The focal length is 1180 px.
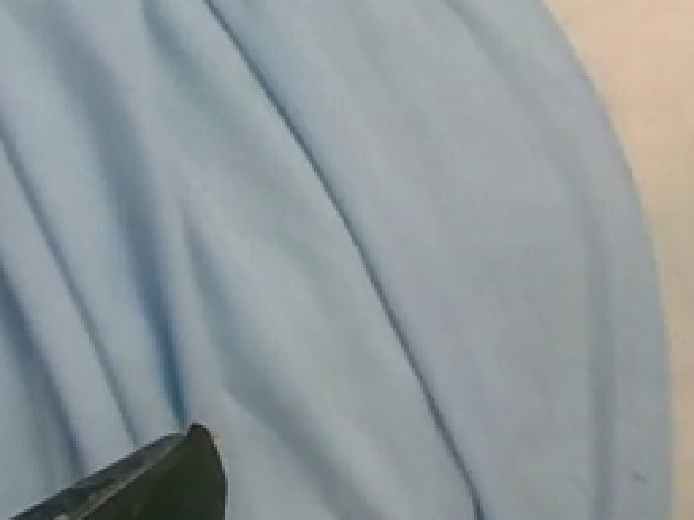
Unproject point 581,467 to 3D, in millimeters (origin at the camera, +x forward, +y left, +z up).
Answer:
(275, -56, -50)

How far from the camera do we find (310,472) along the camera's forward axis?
244mm

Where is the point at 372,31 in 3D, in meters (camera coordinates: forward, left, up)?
(0.270, -0.007, 0.052)

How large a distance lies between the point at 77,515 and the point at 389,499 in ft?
0.464

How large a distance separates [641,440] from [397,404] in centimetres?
7.2

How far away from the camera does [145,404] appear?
231mm

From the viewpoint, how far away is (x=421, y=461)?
25.5 cm

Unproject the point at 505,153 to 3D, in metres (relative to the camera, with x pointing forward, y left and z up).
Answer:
(0.273, -0.038, 0.025)

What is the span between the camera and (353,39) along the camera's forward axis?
268 mm

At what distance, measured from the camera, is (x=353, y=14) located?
0.885 feet

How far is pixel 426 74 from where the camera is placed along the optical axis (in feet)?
0.890

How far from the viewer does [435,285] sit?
0.258m

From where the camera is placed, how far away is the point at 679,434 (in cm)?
29.1

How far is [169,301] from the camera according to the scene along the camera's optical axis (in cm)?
23.7
